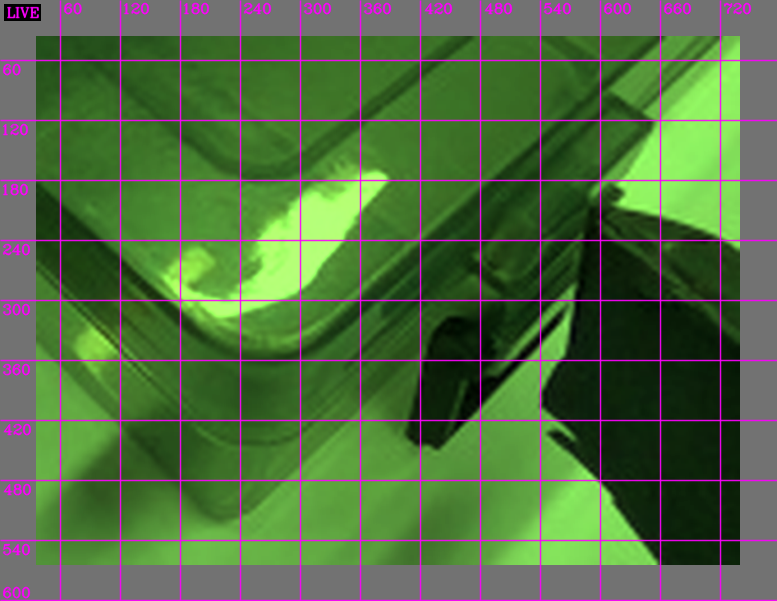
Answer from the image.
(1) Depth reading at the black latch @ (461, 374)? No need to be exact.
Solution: approx. 0.10 m
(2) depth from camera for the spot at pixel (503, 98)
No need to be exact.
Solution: approx. 0.10 m
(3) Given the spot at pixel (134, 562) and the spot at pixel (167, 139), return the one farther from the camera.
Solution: the spot at pixel (134, 562)
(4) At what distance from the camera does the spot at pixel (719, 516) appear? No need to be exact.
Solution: approx. 0.08 m
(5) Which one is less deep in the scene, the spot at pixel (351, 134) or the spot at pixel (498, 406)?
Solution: the spot at pixel (351, 134)
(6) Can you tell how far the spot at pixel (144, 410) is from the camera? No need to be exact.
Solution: approx. 0.11 m
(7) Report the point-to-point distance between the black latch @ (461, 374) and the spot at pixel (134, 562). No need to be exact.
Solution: approx. 0.04 m
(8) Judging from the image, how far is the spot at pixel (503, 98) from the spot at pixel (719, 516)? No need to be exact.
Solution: approx. 0.04 m
